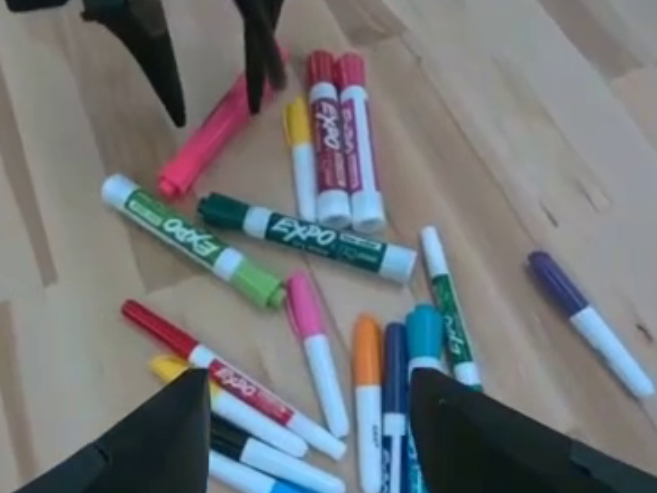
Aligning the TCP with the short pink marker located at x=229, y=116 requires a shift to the left.
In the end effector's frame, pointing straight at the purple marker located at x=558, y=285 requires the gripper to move down.
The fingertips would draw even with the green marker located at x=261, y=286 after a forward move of 0.19 m.
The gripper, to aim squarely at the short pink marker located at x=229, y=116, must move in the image up.
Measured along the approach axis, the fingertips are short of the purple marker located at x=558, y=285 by 0.19 m.
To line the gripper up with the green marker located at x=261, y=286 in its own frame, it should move 0.01 m to the left and 0.05 m down.
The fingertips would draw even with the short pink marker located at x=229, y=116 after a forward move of 0.27 m.
